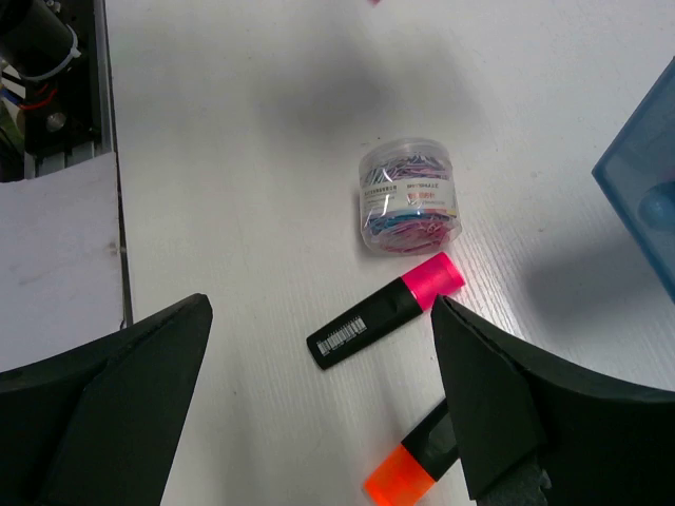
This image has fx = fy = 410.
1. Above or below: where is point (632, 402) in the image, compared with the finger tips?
Below.
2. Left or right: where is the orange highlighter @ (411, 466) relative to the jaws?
Right.
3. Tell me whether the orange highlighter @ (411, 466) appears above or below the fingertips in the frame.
Below.
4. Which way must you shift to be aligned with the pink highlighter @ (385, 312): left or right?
Right.
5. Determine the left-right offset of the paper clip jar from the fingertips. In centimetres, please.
Right by 4.7 cm.
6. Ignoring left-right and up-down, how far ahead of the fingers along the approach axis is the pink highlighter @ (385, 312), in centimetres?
5.5 cm.
